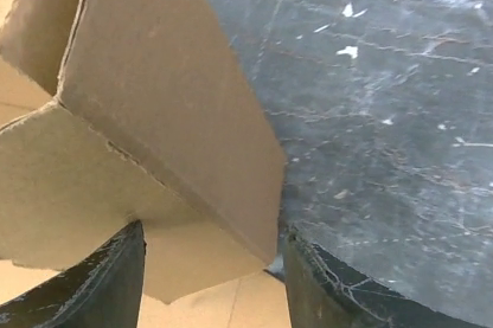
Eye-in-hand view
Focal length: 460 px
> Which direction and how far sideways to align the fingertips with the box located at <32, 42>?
My estimate is 3.5 cm left.
